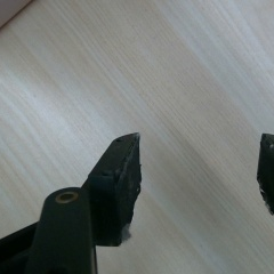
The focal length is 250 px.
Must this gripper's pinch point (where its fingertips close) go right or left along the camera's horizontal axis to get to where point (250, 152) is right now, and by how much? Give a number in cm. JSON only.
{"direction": "right", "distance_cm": 4.7}

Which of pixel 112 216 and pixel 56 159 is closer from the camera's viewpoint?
pixel 112 216

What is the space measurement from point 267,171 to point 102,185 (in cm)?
6.1

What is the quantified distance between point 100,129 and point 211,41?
0.303 ft

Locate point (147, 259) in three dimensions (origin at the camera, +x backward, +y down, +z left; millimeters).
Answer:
(-162, 80, -8)

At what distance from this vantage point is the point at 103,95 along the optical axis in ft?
0.54

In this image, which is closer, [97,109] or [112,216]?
[112,216]

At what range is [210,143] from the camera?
157mm

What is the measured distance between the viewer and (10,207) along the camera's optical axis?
17.3 cm

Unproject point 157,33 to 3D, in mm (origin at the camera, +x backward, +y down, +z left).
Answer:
(-160, -67, -13)

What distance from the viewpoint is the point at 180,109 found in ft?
0.52

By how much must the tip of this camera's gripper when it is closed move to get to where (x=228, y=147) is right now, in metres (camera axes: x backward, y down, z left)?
(-0.046, 0.001, -0.033)

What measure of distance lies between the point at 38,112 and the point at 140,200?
0.09 meters

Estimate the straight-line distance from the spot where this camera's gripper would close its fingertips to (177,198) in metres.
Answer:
0.06

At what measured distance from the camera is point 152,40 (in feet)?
0.53

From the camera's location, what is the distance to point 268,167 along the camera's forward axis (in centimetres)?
8.6

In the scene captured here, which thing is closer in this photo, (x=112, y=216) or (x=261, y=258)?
(x=112, y=216)

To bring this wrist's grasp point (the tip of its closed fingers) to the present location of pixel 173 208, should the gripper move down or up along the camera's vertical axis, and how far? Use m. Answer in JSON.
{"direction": "down", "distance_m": 0.040}

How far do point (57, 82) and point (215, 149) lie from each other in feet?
0.36

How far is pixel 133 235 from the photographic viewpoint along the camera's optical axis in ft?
0.54

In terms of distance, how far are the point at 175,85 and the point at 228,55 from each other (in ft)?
0.13

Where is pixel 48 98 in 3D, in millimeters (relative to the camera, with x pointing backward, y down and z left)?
(-169, -24, 55)

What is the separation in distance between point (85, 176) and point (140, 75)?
74 mm

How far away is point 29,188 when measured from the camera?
6.74 inches

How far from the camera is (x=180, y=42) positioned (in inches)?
6.24
